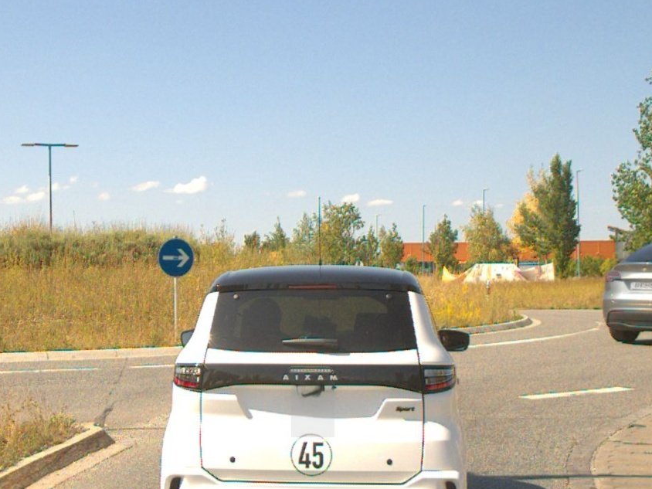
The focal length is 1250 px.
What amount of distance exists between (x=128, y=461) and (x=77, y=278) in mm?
14408

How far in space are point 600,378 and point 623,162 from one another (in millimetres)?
46606

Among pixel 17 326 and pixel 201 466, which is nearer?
pixel 201 466

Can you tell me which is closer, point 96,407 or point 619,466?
point 619,466

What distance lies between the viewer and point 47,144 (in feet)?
181

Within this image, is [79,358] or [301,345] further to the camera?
[79,358]

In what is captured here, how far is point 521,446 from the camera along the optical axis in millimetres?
9821

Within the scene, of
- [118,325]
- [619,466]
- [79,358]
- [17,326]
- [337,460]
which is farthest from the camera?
[17,326]

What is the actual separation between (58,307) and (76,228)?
4959mm

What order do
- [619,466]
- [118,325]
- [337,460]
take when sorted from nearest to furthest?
[337,460], [619,466], [118,325]

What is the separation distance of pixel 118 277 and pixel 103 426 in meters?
13.9

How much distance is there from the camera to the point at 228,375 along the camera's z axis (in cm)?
599

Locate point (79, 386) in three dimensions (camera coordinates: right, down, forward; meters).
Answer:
(-2.79, 1.54, 13.90)

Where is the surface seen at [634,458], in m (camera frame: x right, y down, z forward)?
(2.26, 1.50, 9.41)

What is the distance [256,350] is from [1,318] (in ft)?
49.4

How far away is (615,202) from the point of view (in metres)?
59.2

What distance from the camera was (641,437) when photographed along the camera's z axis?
33.8 feet

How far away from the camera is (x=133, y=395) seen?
513 inches

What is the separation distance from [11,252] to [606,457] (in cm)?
1733

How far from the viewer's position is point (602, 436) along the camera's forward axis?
34.4 feet

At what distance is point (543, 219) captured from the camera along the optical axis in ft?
240

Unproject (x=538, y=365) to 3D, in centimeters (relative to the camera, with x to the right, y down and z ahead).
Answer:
(265, 146, 1601)

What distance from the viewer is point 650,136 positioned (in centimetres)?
5983
